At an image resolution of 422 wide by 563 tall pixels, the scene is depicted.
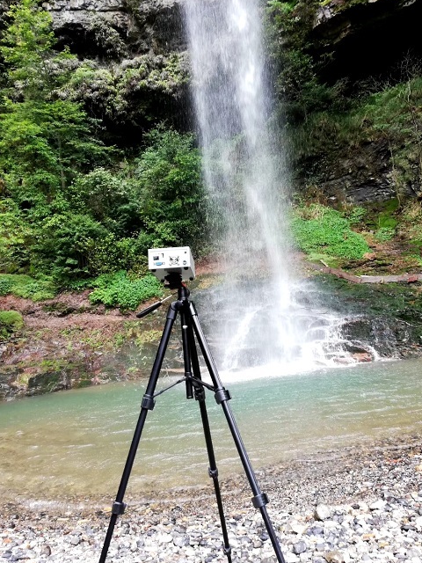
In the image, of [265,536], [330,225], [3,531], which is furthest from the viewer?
[330,225]

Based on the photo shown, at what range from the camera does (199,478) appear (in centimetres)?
306

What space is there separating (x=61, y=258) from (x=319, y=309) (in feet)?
28.2

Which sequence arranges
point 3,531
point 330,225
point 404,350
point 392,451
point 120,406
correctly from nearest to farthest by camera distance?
point 3,531
point 392,451
point 120,406
point 404,350
point 330,225

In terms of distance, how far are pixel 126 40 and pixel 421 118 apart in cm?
1510

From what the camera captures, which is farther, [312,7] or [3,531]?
[312,7]

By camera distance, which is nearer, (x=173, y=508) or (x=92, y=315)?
(x=173, y=508)

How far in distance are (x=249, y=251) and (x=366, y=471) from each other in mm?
11250

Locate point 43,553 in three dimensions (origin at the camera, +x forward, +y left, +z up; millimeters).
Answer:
(2107, 998, -1621)

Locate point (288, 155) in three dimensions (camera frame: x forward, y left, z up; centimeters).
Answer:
(1596, -353, 573)

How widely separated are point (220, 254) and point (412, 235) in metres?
6.64

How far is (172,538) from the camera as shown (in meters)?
2.11

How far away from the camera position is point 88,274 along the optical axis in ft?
40.2

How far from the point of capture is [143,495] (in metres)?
2.86

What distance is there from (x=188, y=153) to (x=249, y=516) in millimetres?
13303

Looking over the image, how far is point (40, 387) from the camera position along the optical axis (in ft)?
25.6

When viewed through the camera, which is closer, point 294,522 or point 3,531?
point 294,522

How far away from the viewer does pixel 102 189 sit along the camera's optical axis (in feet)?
43.9

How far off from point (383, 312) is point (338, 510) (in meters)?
6.79

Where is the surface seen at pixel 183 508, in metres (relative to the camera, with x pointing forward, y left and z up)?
(2.57, 0.20, -1.65)

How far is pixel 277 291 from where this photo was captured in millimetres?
10311

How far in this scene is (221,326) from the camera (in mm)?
9202

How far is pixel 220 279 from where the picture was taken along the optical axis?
1162cm
